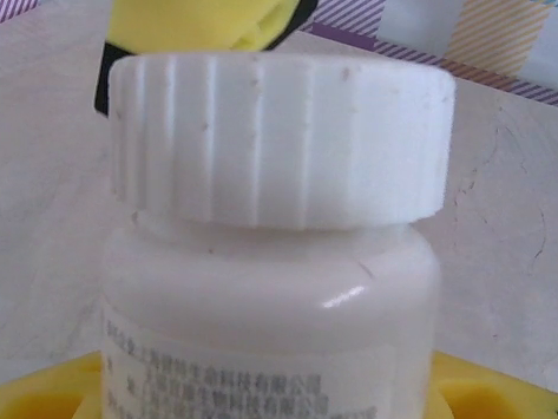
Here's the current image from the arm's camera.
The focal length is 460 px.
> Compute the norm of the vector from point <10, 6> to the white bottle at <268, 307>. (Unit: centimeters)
about 62.3 cm
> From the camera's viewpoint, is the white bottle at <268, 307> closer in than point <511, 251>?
yes
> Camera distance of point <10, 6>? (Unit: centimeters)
about 51.8 cm
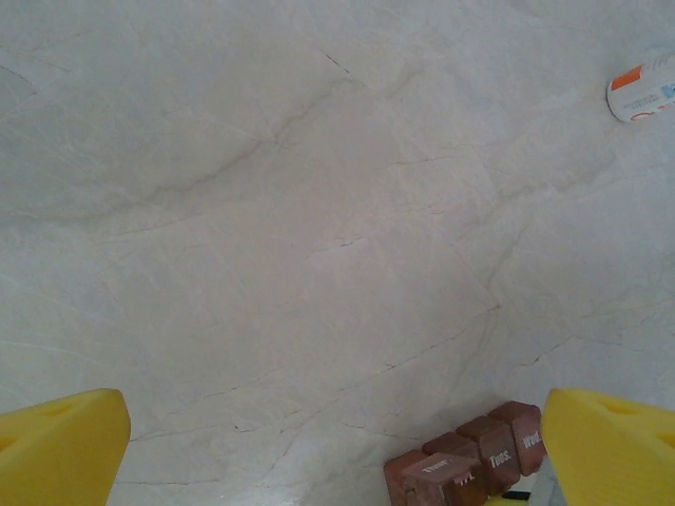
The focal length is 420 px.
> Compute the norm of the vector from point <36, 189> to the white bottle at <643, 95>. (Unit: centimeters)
about 44.4 cm
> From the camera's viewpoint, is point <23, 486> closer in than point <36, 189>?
yes
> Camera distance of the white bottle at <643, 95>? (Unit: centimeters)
about 34.9 cm
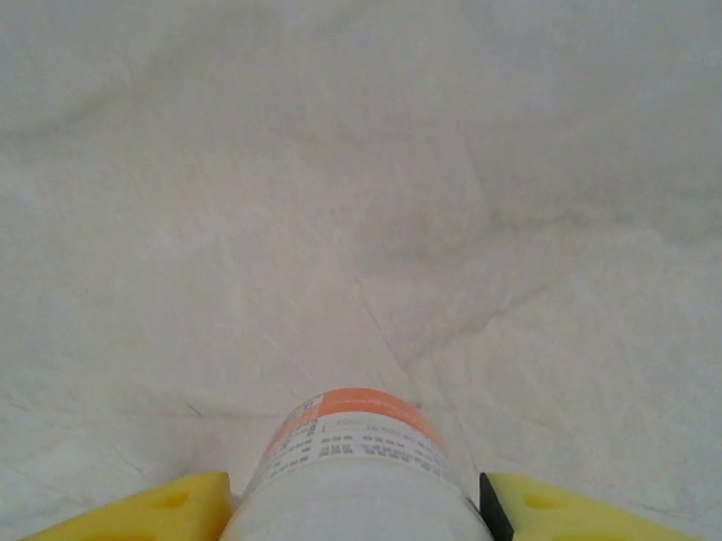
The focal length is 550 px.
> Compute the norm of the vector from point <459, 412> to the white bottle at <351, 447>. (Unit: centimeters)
about 14.7 cm
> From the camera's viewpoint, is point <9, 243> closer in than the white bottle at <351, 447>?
no
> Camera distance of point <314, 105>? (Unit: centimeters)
about 24.0 cm
